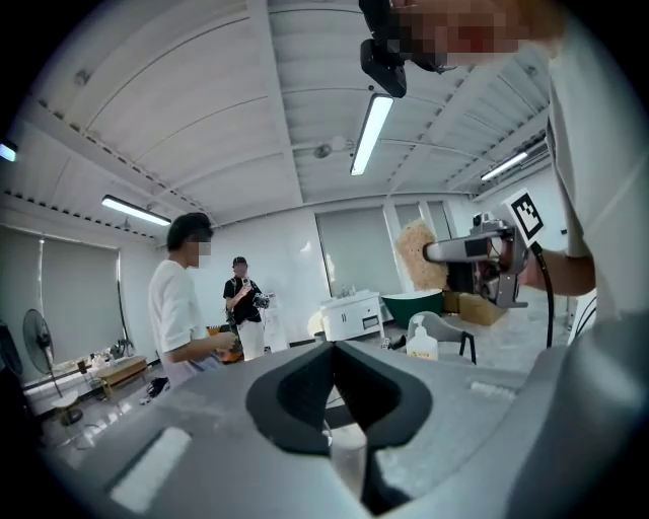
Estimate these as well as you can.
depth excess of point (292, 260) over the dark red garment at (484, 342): not in view
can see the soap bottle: yes
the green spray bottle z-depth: not found
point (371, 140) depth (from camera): 1299 mm
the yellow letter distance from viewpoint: yellow letter not found
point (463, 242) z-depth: 150 mm
